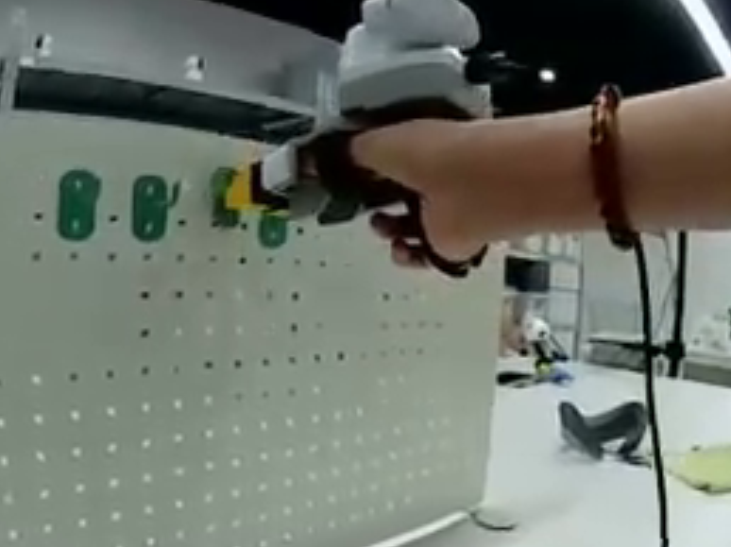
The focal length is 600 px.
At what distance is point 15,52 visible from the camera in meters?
1.819

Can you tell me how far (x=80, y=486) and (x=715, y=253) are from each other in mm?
5949

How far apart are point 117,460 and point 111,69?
2.170 meters

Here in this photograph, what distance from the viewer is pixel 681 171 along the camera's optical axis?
19.7cm

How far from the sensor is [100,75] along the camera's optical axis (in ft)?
6.918

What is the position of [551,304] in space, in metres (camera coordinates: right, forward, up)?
(1.567, 4.898, -0.230)

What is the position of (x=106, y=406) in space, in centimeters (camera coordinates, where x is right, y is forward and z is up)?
(-17.3, 36.6, -8.5)

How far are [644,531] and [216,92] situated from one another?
239.8 centimetres

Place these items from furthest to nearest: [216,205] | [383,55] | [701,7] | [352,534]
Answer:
[701,7]
[352,534]
[216,205]
[383,55]

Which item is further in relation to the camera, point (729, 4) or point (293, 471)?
point (729, 4)

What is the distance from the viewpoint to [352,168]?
0.323 meters

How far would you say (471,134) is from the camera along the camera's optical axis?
0.253 m

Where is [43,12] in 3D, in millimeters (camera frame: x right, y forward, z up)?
(-1518, 2437, 1345)

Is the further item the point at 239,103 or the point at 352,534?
the point at 239,103

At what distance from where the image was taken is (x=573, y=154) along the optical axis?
0.720ft

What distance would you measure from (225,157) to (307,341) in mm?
163

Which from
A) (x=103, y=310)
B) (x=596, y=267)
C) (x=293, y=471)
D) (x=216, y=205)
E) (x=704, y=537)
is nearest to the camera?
(x=103, y=310)

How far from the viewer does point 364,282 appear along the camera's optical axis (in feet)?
1.723

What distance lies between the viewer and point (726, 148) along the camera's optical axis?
0.184 meters

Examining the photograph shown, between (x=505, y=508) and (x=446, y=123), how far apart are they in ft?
1.861

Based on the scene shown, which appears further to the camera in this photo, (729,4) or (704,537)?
(729,4)

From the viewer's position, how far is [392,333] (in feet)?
1.813

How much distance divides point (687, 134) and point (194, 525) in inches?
16.12
